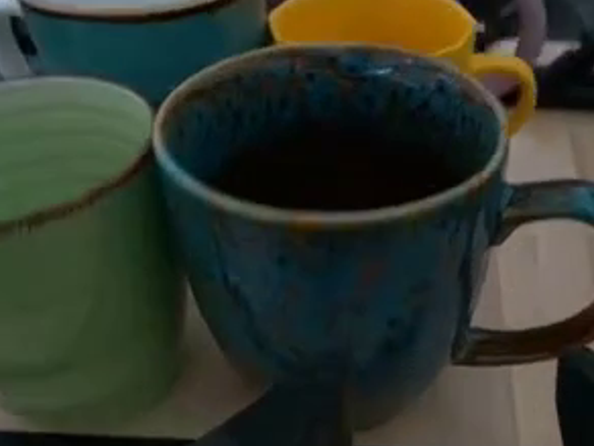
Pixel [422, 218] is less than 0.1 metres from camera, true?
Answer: No
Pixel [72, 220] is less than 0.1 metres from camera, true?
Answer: No
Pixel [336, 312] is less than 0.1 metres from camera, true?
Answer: No
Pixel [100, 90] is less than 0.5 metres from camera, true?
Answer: Yes
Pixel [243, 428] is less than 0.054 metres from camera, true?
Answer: No
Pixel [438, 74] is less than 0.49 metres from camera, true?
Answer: Yes
